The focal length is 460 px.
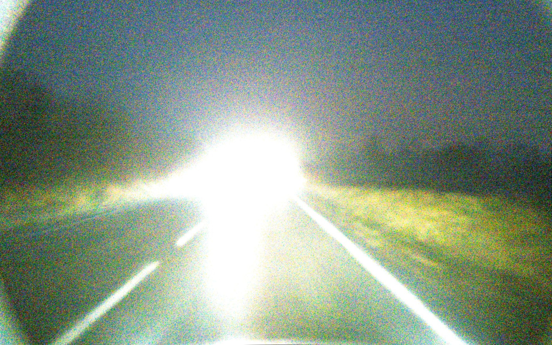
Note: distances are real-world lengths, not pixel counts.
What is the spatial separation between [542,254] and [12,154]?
19.3m

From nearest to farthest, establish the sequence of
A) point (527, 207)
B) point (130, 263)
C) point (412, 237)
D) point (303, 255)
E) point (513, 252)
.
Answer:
point (130, 263), point (303, 255), point (513, 252), point (527, 207), point (412, 237)

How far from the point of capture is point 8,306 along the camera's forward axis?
17.1ft

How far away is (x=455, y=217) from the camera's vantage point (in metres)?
13.3

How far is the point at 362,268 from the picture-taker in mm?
7656

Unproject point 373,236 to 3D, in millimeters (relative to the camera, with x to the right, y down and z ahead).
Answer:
(2302, 1566, 11435)

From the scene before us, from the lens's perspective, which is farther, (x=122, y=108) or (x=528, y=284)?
(x=122, y=108)

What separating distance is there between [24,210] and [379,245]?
1289 cm

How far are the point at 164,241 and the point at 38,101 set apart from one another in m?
14.6

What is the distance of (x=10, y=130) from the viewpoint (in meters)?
18.7

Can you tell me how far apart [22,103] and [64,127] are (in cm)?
295

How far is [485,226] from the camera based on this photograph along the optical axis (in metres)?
11.3

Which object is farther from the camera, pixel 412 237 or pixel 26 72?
pixel 26 72

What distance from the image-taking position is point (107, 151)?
96.7ft

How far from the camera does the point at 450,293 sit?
614 centimetres

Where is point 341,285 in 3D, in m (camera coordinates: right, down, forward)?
(0.84, 1.50, 6.32)

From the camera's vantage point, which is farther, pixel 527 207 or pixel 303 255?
pixel 527 207

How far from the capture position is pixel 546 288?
7.19 metres

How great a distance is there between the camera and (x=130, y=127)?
32.9 meters

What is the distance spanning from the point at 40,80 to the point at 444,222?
18.9 m

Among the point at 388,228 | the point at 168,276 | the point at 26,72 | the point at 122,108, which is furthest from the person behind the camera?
the point at 122,108

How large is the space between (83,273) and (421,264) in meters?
5.60

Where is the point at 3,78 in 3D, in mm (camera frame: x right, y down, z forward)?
(-10946, -3434, 18324)
